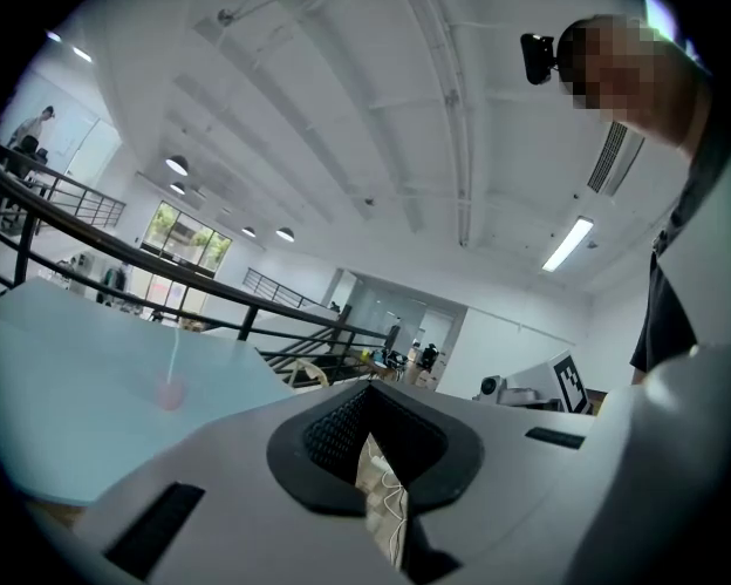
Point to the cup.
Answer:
(170, 394)

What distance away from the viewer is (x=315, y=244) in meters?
5.540

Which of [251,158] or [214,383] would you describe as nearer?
[214,383]

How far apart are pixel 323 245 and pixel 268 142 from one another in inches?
125.13

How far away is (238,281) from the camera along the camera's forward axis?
638.8 cm

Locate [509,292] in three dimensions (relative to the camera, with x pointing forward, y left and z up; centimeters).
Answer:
(291.8, -282.8, -0.3)

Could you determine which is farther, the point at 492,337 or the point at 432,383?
the point at 432,383

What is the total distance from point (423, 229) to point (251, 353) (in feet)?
13.924

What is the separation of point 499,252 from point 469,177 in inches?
79.64

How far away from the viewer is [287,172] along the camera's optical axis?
154.17 inches

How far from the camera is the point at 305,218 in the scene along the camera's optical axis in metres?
5.874

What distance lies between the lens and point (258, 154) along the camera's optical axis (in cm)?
321.1

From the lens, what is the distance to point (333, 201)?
4593 millimetres

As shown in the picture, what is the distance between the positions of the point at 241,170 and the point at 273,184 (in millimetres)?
1086

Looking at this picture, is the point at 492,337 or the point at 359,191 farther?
the point at 359,191

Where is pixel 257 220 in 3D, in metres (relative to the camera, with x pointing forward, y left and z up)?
(6.420, 4.503, 2.962)

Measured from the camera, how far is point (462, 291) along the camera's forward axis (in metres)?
3.339

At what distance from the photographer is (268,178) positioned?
4218mm
